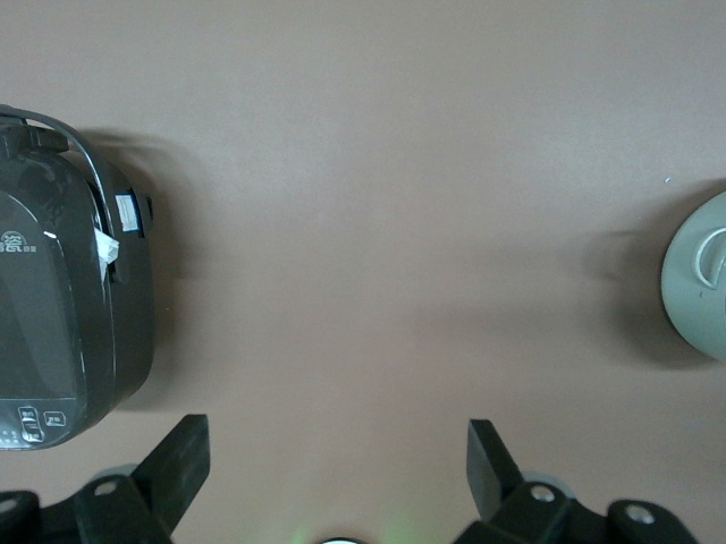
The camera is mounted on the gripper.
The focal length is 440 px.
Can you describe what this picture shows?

A dark rice cooker sits at the left of a plain beige surface, a pale green round object with a handle is partly in view at the right, and two black gripper fingers reach in from the bottom.

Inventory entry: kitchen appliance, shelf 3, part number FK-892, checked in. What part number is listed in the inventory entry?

FK-892

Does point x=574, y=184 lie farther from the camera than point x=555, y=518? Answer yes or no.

yes

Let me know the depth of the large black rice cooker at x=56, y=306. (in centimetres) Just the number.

46.1

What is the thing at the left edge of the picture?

A dark rice cooker.

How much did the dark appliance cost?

Can't tell from the photo.

